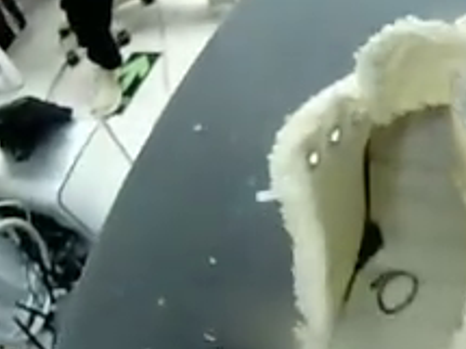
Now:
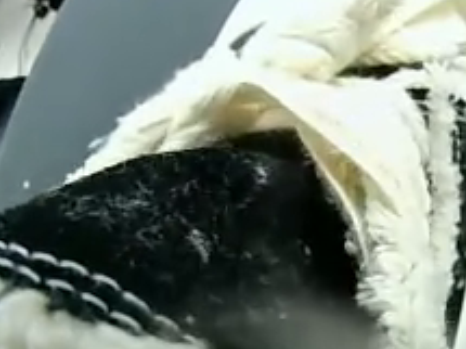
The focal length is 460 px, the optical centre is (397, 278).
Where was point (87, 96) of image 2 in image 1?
[248, 85]
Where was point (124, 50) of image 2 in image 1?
[276, 63]
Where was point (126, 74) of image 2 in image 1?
[280, 77]
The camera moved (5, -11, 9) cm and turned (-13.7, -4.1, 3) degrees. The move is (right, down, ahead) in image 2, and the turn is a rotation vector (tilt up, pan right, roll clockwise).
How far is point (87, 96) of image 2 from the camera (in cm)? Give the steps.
Same point in image 1: (248, 85)
Lens distortion: too large to triangulate
Depth ≈ 16.3 cm
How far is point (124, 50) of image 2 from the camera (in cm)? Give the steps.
Same point in image 1: (276, 63)
Lens distortion: too large to triangulate
Depth ≈ 16.5 cm
